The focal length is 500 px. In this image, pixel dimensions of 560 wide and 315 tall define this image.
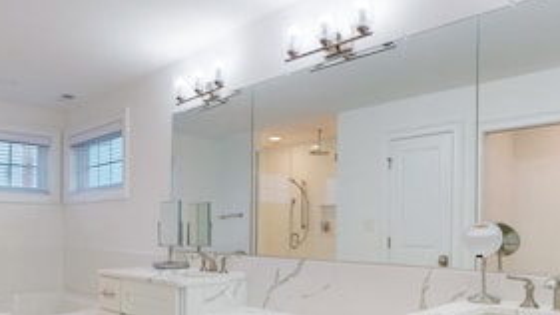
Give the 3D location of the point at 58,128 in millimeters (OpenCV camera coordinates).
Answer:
(-2114, -241, 4817)

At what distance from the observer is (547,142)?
1759 mm

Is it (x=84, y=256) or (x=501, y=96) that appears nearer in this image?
(x=501, y=96)

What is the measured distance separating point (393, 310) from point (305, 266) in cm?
53

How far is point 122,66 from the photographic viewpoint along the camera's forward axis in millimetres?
3646

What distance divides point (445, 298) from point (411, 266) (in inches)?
7.9

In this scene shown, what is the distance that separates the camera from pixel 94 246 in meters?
4.20

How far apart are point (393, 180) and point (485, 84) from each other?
52 cm

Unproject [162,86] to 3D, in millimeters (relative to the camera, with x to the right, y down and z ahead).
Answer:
(-836, -473, 3626)

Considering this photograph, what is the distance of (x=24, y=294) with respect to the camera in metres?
4.35

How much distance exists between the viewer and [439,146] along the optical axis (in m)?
2.04

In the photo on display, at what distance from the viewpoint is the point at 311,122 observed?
101 inches

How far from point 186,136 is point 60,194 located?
212cm

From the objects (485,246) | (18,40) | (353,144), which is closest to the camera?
(485,246)

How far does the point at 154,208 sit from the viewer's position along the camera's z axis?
3.54m

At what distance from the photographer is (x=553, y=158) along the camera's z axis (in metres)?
1.74

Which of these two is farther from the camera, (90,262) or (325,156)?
(90,262)

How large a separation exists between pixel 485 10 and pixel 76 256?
3.89 metres

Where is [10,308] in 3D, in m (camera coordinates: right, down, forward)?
(-2.38, 1.35, 4.23)

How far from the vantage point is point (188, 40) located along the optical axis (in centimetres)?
320

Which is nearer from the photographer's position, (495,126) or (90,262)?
(495,126)

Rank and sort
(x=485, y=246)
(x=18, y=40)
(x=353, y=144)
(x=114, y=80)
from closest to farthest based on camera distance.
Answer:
(x=485, y=246), (x=353, y=144), (x=18, y=40), (x=114, y=80)

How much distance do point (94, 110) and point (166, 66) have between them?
1144 millimetres
